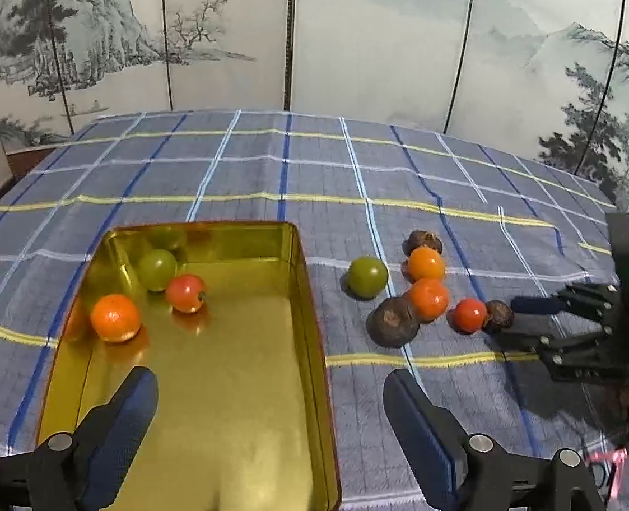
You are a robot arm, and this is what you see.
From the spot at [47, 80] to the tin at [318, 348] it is 1531 mm.
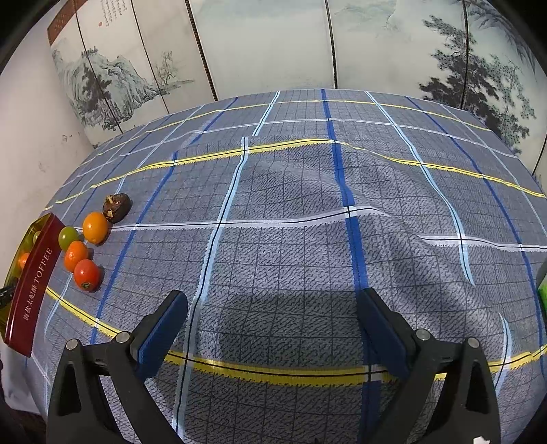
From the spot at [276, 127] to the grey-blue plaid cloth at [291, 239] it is 201 mm.
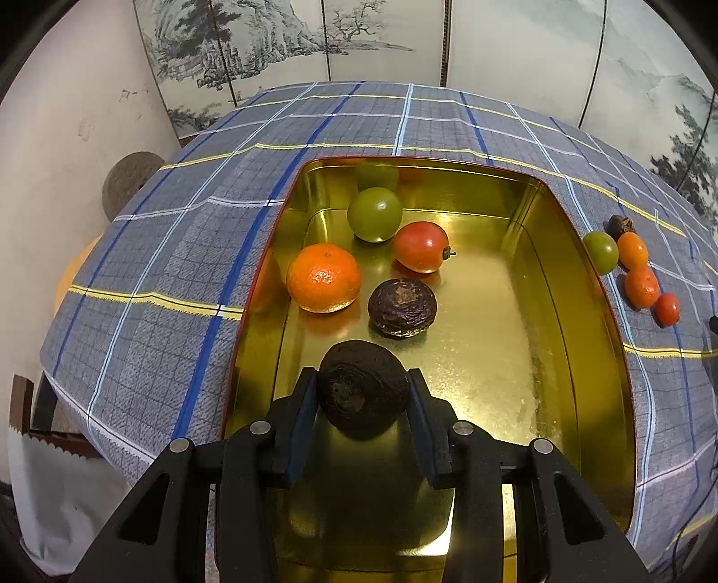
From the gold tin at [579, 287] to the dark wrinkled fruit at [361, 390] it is 142 mm.
